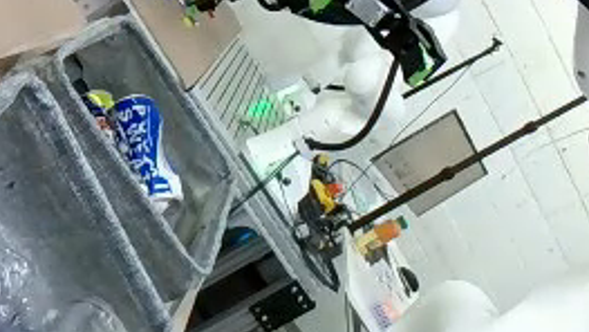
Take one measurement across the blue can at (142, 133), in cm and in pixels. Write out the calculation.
True span ≈ 11.8 cm
Opposite edges: (130, 95), (167, 206)
Span in the image = sqrt((167 - 130)^2 + (206 - 95)^2) = 117 px
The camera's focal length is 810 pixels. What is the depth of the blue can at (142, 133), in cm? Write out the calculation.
Distance = focal length * true span / span in the image = 810 * 11.8 / 117 = 81.7 cm
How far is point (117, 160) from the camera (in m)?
0.61
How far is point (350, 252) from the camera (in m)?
2.16
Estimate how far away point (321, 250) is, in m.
2.12
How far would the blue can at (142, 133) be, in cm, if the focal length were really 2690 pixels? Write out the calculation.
Distance = focal length * true span / span in the image = 2690 * 11.8 / 117 = 271.3 cm
